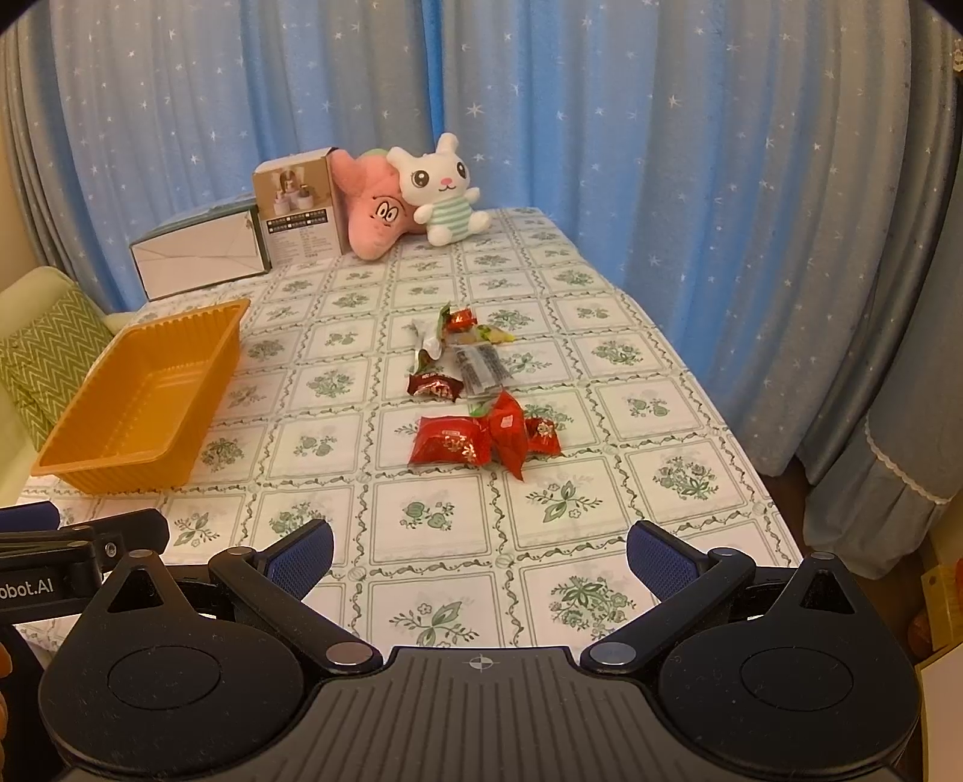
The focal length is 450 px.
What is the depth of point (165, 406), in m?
0.447
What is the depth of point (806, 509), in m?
1.116
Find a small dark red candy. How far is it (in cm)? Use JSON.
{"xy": [543, 438], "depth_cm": 35.8}
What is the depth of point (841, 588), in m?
0.060
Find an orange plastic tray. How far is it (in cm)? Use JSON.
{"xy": [132, 430], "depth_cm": 41.8}
